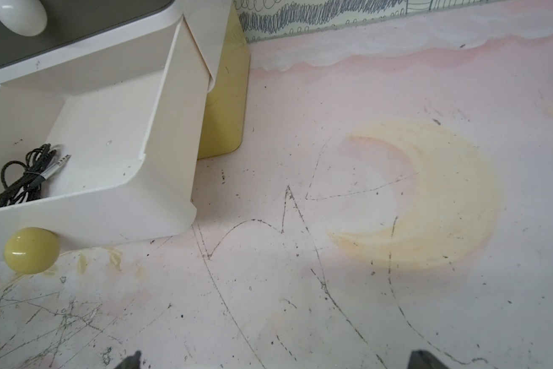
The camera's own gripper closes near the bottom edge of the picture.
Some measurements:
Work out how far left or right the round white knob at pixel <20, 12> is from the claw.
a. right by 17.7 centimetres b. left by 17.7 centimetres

b. left by 17.7 centimetres

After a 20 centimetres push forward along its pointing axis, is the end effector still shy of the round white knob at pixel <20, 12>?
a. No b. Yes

a. No

